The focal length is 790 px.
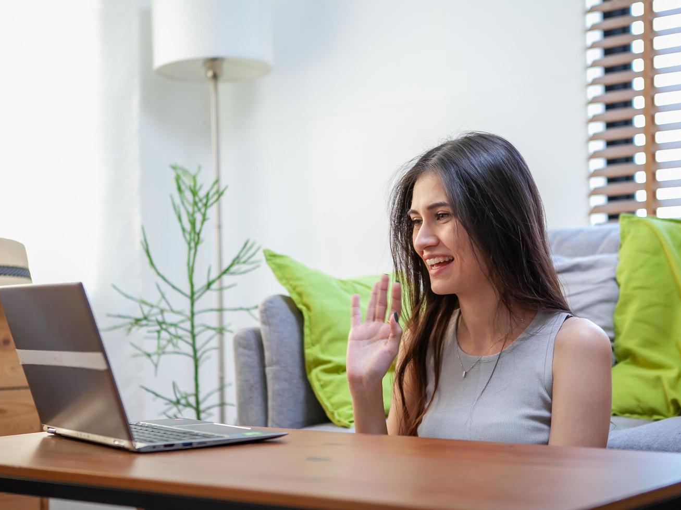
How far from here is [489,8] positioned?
117 inches

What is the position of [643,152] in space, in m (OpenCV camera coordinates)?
(1.01, -0.34, 2.65)

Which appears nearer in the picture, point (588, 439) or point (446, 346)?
point (588, 439)

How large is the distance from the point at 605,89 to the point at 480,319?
171cm

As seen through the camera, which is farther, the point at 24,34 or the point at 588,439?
the point at 24,34

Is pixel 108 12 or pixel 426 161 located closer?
pixel 426 161

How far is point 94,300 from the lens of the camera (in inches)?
120

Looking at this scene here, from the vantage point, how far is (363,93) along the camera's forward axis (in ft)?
10.7

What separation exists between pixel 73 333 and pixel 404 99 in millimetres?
2369

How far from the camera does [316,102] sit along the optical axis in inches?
133

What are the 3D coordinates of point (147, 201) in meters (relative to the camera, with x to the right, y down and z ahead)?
(-0.80, -0.22, 3.31)

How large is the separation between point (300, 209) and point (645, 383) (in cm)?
175

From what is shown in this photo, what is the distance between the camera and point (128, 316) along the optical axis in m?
3.09

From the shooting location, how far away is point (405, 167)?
1.75 m

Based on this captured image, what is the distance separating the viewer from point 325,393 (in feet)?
7.34

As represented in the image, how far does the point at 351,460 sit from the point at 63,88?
8.22ft

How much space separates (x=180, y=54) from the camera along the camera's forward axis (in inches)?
120

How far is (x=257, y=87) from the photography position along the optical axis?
11.6 ft

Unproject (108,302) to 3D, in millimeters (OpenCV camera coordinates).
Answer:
(-899, 185, 3086)

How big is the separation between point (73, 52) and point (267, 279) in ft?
3.97

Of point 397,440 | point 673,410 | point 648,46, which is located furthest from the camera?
point 648,46

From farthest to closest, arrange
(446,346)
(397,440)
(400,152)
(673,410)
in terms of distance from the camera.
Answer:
(400,152)
(673,410)
(446,346)
(397,440)

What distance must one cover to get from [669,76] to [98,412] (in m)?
2.32
